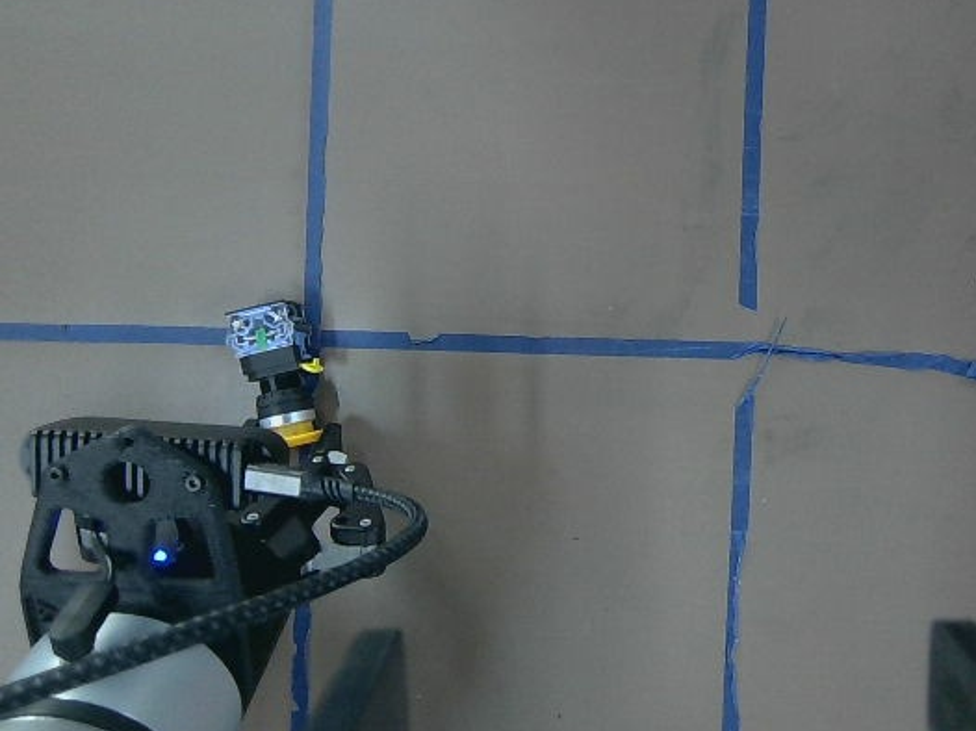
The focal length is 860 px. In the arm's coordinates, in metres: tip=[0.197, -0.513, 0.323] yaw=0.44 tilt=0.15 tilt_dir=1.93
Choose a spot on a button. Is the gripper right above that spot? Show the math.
Button: pixel (275, 364)
Where the gripper would land: (618, 466)
Offset right in the picture: about -0.179 m
Offset up in the picture: about 0.060 m
Picture right, in the arm's axes = (cos(yaw), sin(yaw)) = (cos(0.44), sin(0.44)) = (0.905, 0.426)
Picture up, in the arm's axes = (-sin(yaw), cos(yaw)) = (-0.426, 0.905)
Move = offset right * picture right + offset up * picture up = -0.179 * (0.905, 0.426) + 0.060 * (-0.426, 0.905) = (-0.188, -0.022) m
New position = tip + move = (0.197, -0.513) + (-0.188, -0.022) = (0.009, -0.535) m
Distance to move = sqrt((-0.188)^2 + (-0.022)^2) = 0.189 m
Lined up (within 0.02 m)? 0.189 >= 0.02, so no
